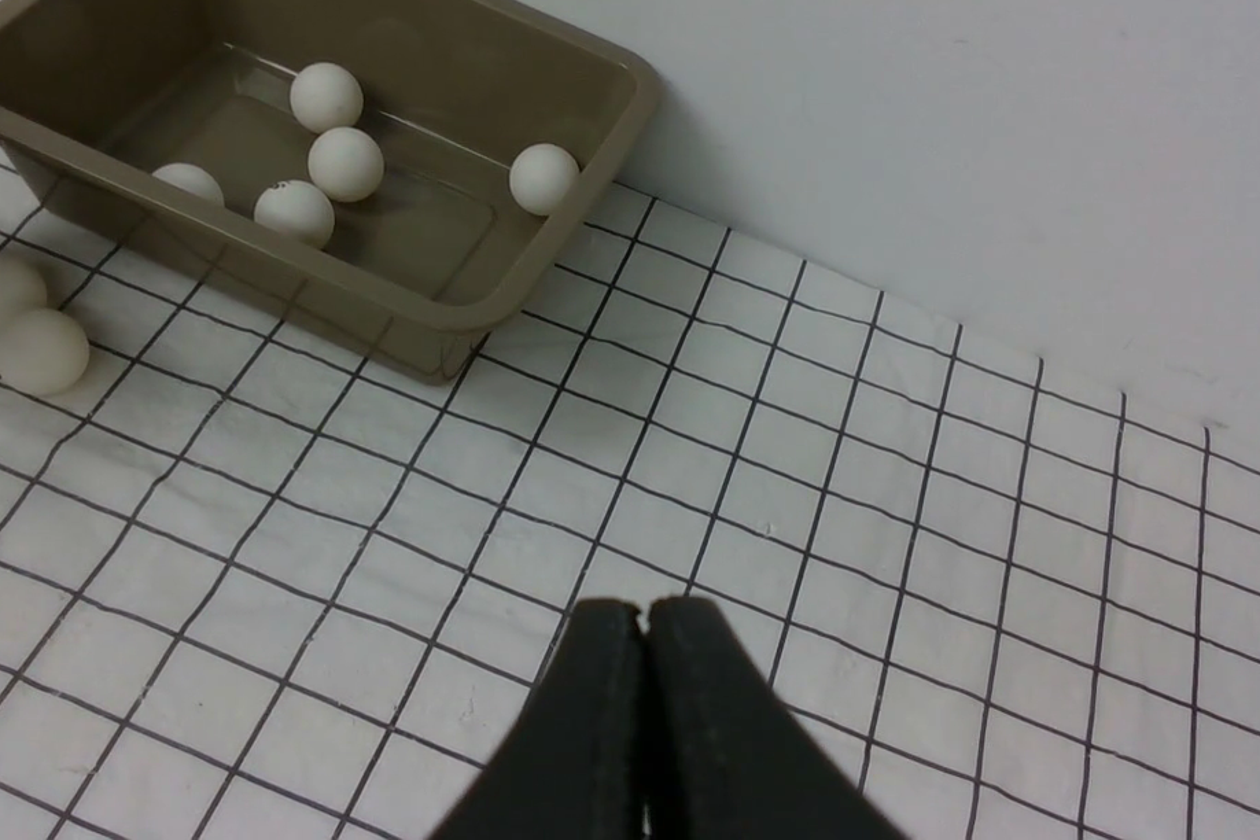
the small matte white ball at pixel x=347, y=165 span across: 40 mm.
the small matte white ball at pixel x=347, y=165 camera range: 663 mm.
